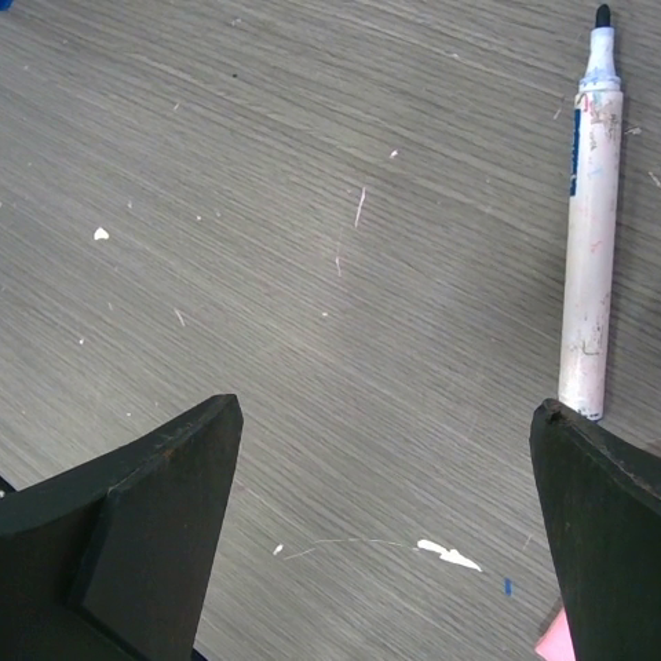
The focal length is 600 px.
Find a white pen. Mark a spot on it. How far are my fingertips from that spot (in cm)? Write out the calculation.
Where the fingertips would meet: at (380, 410), depth ~ 14.9 cm
White pen: at (599, 90), depth ~ 18.4 cm
Forward = object depth - fingertip depth = 18.4 - 14.9 = 3.5 cm
Right of the fingertips ~ 6.7 cm
Down from the fingertips ~ -9.5 cm
Total distance = sqrt(forward**2 + right**2 + down**2) = sqrt(3.5**2 + 6.7**2 + (-9.5)**2) = 12.1 cm
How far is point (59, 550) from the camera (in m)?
0.07
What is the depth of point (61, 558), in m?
0.07
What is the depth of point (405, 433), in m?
0.25
